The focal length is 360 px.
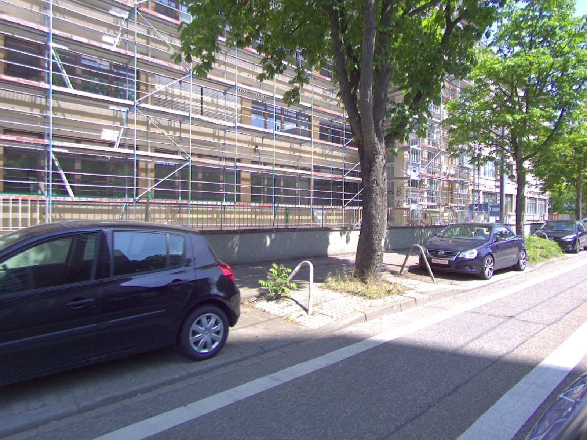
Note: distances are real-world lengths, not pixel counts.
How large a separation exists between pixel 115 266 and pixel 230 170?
63.4 ft

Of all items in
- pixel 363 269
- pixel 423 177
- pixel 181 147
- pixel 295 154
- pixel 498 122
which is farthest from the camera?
pixel 423 177

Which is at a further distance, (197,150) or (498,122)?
(197,150)

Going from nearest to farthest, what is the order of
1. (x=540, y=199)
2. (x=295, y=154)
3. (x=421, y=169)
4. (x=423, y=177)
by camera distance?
(x=295, y=154) → (x=421, y=169) → (x=423, y=177) → (x=540, y=199)

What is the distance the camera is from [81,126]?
15.1 meters

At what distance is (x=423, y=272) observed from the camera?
10.1 meters

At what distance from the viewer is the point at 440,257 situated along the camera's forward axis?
948 centimetres

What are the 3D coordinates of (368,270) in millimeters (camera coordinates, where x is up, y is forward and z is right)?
(-971, 7350, 1484)

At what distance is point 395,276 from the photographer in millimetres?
8866

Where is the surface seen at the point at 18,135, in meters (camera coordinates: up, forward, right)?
(3.31, 14.29, -11.18)

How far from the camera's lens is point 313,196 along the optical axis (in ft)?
73.9

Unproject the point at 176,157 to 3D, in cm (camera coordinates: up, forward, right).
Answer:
(279, 1658, -540)

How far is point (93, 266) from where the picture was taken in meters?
3.25

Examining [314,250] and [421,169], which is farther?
[421,169]

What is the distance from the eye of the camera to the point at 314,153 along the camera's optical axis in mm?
24865

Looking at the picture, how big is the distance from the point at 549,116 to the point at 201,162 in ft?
48.2

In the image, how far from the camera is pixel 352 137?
25.6 feet

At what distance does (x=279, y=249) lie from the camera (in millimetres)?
10954

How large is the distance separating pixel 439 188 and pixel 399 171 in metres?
5.66

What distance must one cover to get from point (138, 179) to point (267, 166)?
680 centimetres

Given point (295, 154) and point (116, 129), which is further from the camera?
point (295, 154)

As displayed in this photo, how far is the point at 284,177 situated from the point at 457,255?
15.1 m

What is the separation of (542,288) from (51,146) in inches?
624
